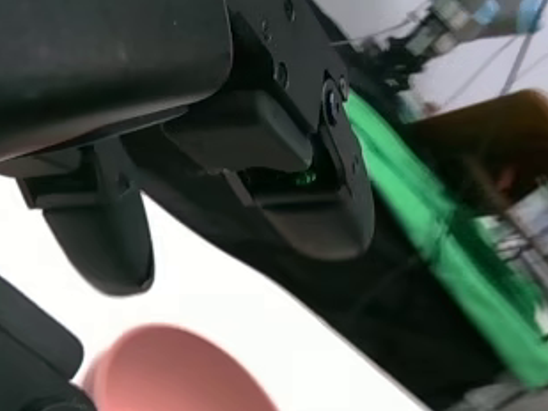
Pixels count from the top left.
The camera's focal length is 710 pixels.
**Between pixel (x=376, y=121) and pixel (x=59, y=268), what's closest to the camera?**
It looks like pixel (x=59, y=268) is nearer.

**Estimate, in the real 3D scene, the distance from pixel (x=50, y=25) to pixel (x=540, y=105).**
My estimate is 114 centimeters.

**Compute the norm of the vector from pixel (x=513, y=13) to pixel (x=376, y=121).**
Around 50 centimeters.

**I need to know: is pixel (x=442, y=208) nearer the camera than pixel (x=50, y=25) is? (Y/N)**
N.

**I want to know how far pixel (x=513, y=13) is from the camera.**
146 centimeters from the camera.

**Estimate depth: pixel (x=424, y=339).**
108 centimeters.

**Could you work out the distance between pixel (x=59, y=268) and pixel (x=442, y=208)?**
It's about 78 centimeters.

